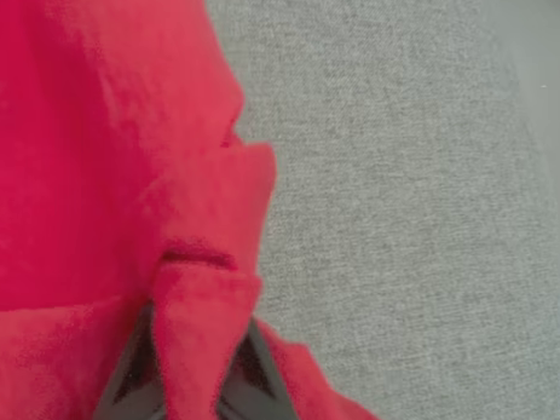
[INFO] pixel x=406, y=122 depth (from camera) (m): 0.211
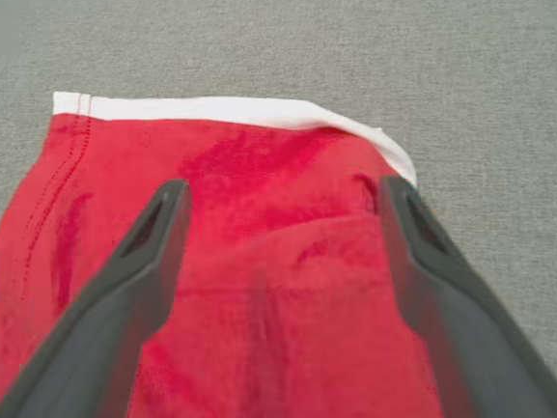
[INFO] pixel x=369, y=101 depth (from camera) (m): 0.240
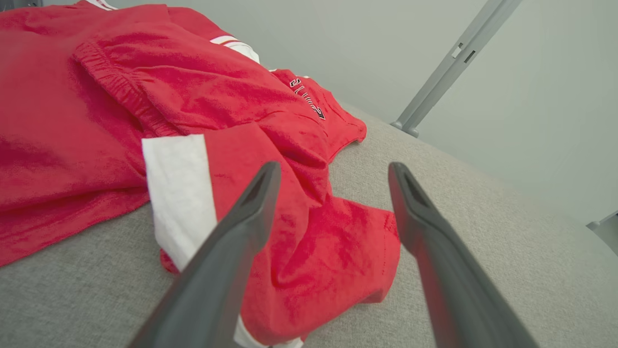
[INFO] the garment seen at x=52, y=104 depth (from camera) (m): 0.160
